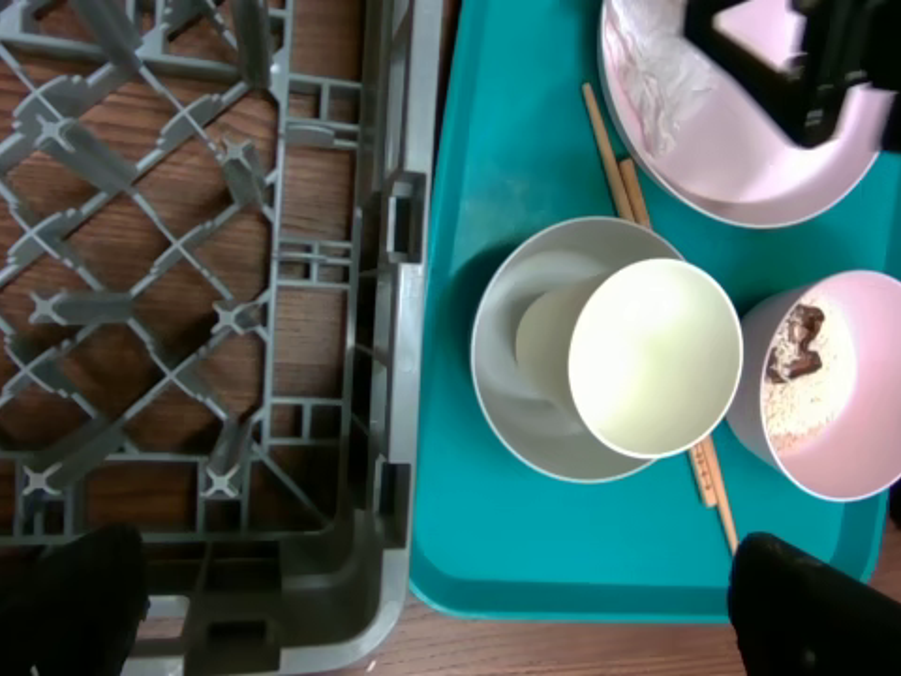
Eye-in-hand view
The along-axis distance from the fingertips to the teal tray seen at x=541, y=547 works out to 6.8 inches.
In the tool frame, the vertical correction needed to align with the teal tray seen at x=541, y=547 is 6.7 inches down.
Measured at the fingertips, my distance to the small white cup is 6.3 inches.
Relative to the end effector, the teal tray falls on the right.
